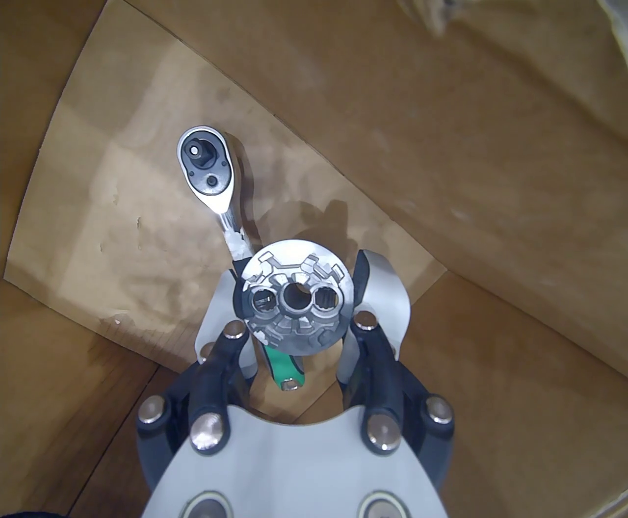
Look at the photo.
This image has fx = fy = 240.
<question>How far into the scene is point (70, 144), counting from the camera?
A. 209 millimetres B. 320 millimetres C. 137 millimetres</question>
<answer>C</answer>
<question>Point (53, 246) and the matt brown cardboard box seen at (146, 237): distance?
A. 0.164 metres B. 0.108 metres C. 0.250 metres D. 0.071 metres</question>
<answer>D</answer>
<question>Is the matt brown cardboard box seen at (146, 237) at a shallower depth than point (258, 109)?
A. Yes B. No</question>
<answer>B</answer>
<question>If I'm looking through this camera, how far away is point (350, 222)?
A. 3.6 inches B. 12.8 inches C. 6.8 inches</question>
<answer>C</answer>
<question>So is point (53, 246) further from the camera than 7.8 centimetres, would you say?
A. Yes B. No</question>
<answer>A</answer>
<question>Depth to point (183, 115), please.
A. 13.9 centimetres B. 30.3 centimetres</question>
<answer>A</answer>
